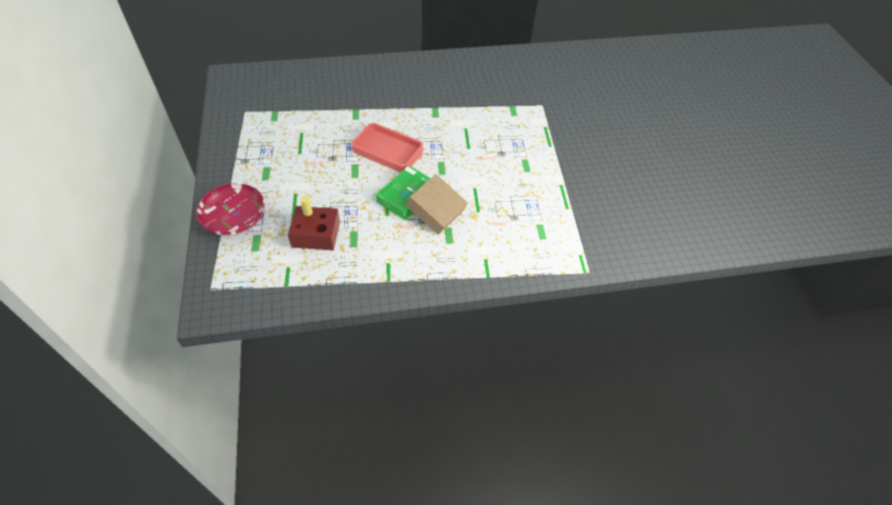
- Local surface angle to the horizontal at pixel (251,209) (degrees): 0 deg
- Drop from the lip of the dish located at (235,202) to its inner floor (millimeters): 16 millimeters
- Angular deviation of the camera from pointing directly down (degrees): 37 deg
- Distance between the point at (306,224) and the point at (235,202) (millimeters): 153 millimeters
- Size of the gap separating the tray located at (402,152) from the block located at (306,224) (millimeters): 148 millimeters
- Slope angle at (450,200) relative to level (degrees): 19 deg
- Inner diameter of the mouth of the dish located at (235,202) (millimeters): 104 millimeters
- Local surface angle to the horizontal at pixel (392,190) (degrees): 0 deg
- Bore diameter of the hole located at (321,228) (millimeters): 18 millimeters
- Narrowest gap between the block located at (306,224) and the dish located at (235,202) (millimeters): 55 millimeters
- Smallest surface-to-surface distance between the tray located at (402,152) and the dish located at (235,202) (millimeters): 187 millimeters
